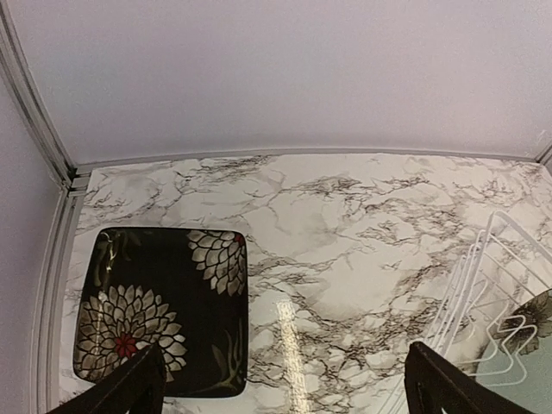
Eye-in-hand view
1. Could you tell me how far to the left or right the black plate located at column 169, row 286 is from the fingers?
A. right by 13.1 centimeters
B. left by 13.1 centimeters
B
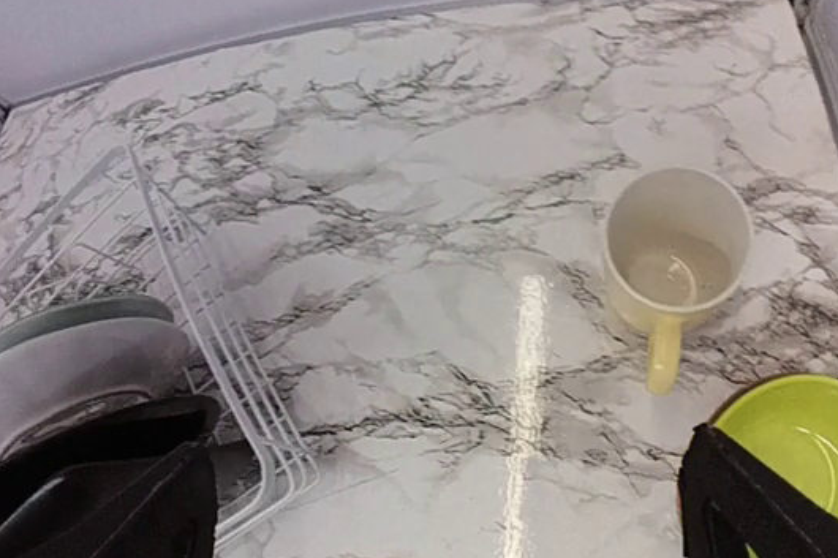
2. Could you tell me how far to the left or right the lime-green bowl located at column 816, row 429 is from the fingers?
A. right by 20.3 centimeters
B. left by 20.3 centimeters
A
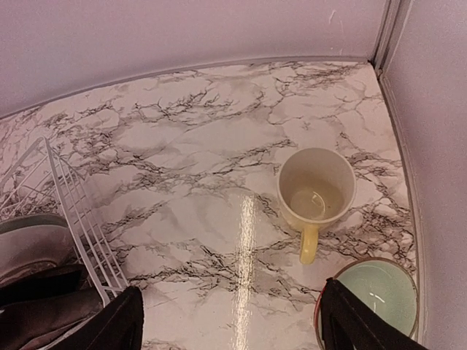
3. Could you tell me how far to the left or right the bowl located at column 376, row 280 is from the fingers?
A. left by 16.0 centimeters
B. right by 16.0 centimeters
B
